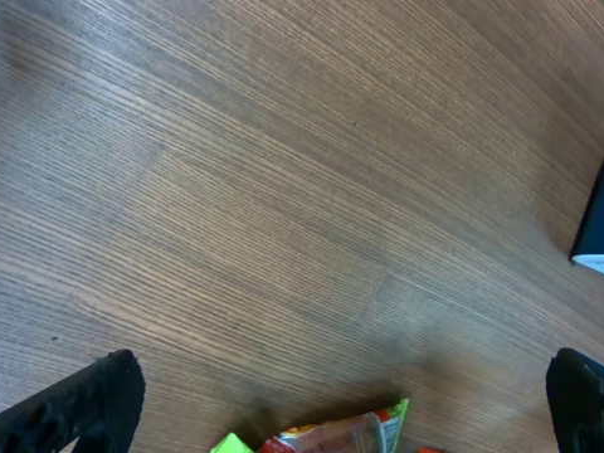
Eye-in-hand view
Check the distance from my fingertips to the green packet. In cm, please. 20.4 cm
